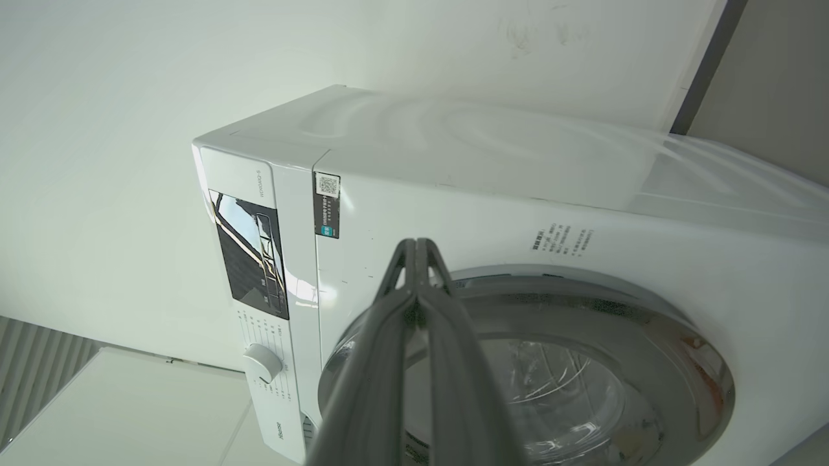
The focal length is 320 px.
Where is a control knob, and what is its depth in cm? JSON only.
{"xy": [262, 362], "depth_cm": 43.2}
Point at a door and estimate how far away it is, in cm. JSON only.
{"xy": [583, 388], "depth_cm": 46.2}
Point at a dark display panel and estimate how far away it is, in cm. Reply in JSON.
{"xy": [249, 252], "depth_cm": 35.8}
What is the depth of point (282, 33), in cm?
76.9
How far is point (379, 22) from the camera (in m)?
0.744
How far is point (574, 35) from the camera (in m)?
0.706
